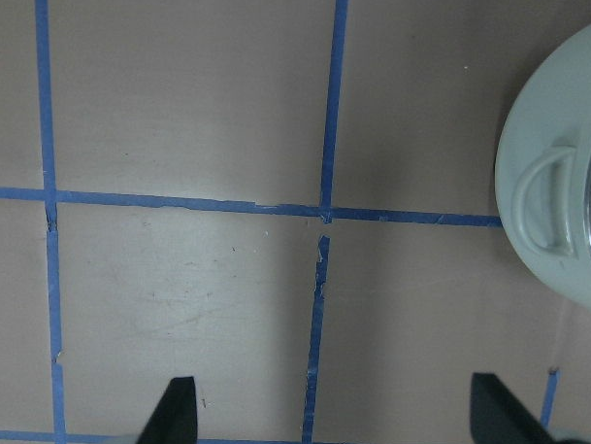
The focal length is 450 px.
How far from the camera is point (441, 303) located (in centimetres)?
42.3

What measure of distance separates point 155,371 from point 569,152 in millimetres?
387

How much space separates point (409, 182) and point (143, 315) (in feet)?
0.885

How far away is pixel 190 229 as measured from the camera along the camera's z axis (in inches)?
15.71

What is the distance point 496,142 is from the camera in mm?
394

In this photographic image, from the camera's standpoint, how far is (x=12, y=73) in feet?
1.204

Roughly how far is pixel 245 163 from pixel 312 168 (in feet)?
0.194

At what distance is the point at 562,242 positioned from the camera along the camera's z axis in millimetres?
310

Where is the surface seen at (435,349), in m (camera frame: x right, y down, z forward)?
(0.134, 0.122, 0.433)

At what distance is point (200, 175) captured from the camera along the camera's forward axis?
0.390 metres

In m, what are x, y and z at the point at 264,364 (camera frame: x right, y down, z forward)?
(-0.030, 0.136, 0.429)

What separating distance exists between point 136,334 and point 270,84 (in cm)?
25.7

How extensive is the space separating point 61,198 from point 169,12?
0.182 metres

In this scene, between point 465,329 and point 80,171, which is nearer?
point 80,171

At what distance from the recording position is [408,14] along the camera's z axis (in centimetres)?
37.0

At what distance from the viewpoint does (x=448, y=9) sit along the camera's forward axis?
1.217 ft

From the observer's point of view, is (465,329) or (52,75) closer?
(52,75)

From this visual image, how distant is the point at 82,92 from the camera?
0.372 metres

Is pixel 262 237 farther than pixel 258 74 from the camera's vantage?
Yes

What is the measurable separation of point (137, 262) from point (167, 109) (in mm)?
138

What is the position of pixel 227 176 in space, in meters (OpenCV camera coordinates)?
(-0.059, -0.040, 0.391)
